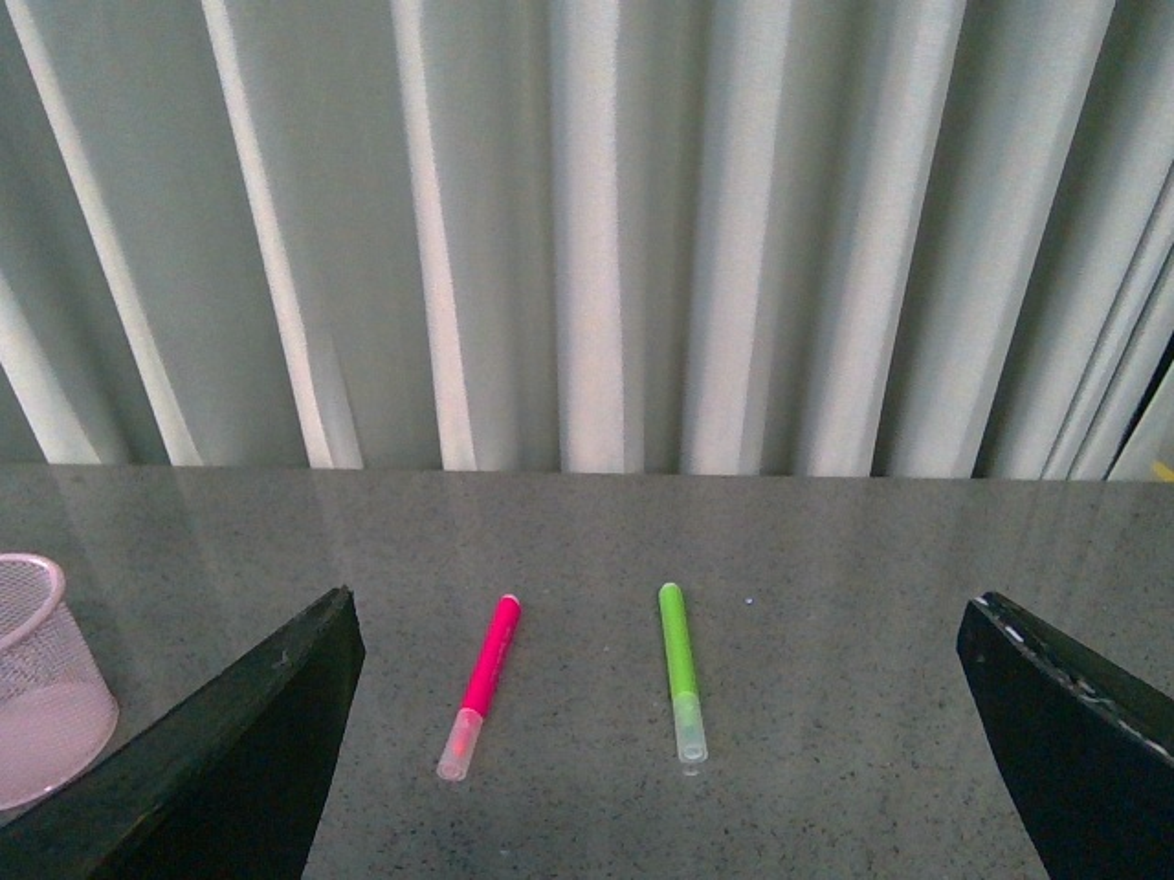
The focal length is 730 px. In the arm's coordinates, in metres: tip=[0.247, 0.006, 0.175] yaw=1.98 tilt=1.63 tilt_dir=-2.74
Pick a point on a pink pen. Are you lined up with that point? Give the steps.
Pink pen: pixel (483, 682)
Spot straight below the gripper: below the picture
Error right in the picture ≈ -0.076 m
Error up in the picture ≈ 0.241 m
Picture right, in the arm's axes = (cos(yaw), sin(yaw)) = (cos(1.98), sin(1.98)) = (-0.398, 0.917)
Picture up, in the arm's axes = (-sin(yaw), cos(yaw)) = (-0.917, -0.398)
Move = error right × picture right + error up × picture up = -0.076 × (-0.398, 0.917) + 0.241 × (-0.917, -0.398) = (-0.191, -0.166) m
Goal = tip + move = (0.247, 0.006) + (-0.191, -0.166) = (0.056, -0.160) m
Distance to move = √((-0.191)² + (-0.166)²) = 0.253 m
Lined up (within 0.02 m)? 0.253 ≥ 0.02, so no
